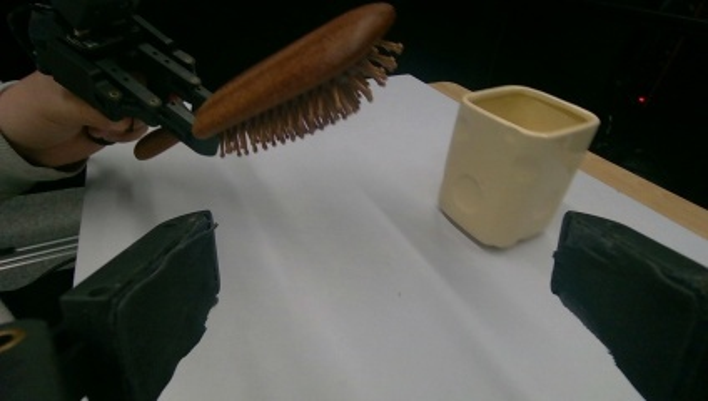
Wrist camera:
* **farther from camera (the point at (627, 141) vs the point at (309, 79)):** The point at (627, 141).
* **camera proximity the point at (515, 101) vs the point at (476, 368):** The point at (476, 368).
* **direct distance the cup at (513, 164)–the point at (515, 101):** 8.9cm.
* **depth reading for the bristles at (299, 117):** 22.1cm.
